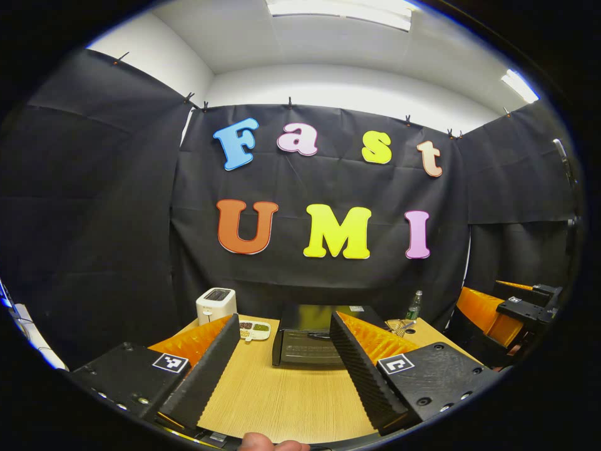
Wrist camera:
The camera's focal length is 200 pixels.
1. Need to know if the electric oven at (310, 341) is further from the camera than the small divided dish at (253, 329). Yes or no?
No.
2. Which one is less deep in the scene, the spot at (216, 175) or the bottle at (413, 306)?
The bottle at (413, 306).
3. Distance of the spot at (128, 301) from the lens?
~53.9 cm.
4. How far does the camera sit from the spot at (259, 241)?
~91.4 cm.
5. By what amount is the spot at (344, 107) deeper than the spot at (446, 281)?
~15.0 cm.
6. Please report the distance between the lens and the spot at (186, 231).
~83.9 cm.
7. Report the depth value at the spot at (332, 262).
~91.5 cm.
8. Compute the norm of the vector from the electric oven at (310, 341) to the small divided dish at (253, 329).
~31.7 cm.
